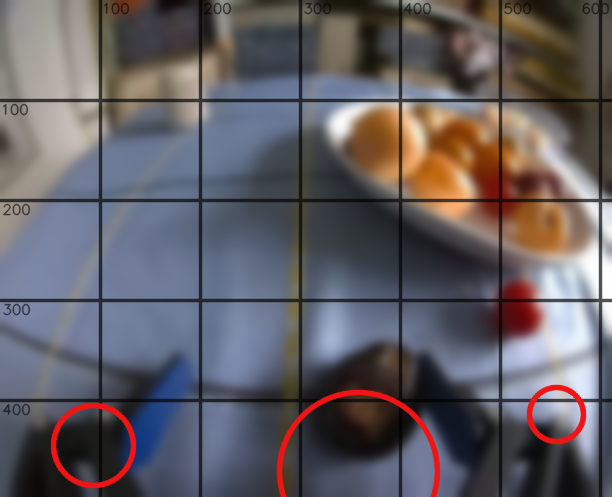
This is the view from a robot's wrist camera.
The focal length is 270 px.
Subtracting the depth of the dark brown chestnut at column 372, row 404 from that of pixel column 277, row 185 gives 12.8 cm.
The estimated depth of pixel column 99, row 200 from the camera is 21.6 cm.
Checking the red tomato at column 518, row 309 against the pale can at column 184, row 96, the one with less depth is the red tomato.
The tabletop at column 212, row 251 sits 16.4 cm from the camera.
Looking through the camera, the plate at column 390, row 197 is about 14.2 cm away.
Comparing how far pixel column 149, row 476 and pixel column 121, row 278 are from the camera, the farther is pixel column 121, row 278.
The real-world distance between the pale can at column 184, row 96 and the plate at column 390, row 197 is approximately 30.5 cm.
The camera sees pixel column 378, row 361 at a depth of 9.4 cm.
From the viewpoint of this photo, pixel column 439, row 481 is 7.3 cm away.
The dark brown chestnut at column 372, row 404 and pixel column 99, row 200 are 28.7 cm apart.
